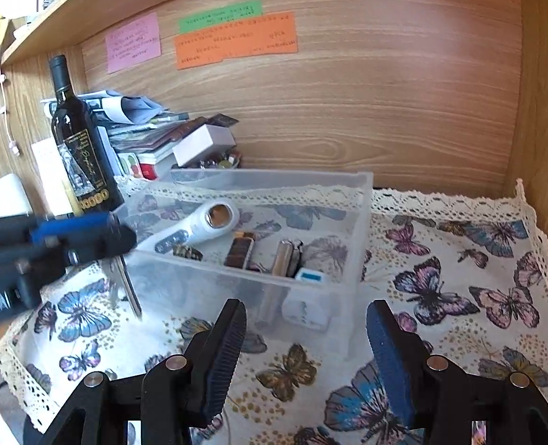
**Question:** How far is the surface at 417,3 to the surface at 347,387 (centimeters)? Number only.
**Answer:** 42.4

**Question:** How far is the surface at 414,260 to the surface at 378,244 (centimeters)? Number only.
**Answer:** 4.4

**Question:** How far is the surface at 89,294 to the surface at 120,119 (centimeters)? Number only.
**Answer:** 25.7

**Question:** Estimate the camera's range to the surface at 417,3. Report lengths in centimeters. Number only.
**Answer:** 25.6

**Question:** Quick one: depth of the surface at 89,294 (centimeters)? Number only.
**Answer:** 27.9

